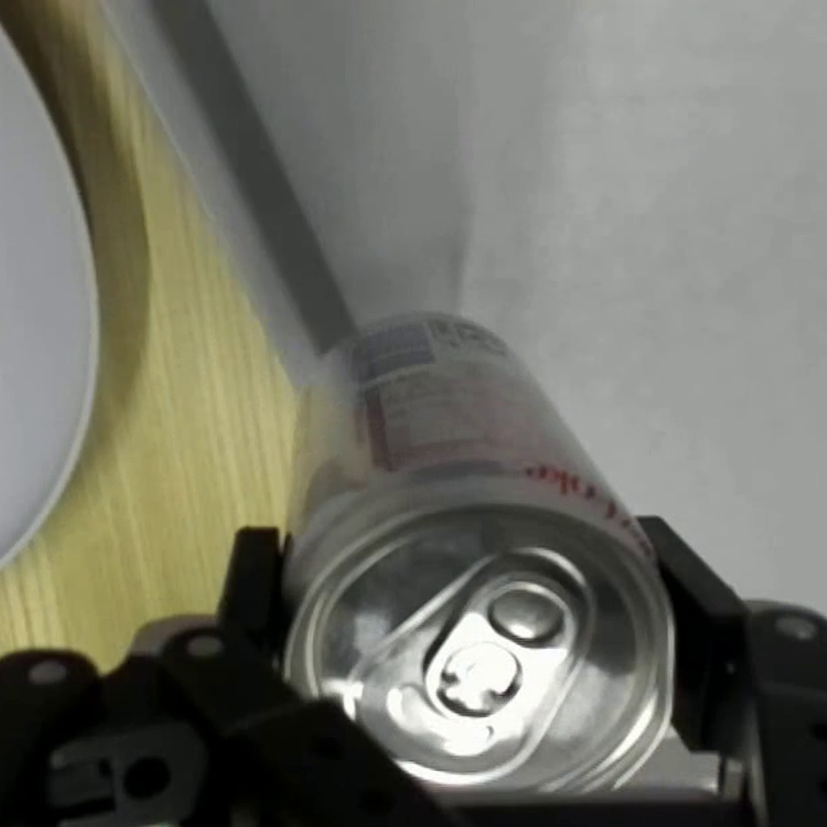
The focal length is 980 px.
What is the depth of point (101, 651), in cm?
35.0
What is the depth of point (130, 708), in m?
0.115
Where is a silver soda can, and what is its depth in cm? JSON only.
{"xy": [477, 597], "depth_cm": 13.6}
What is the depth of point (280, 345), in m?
0.264
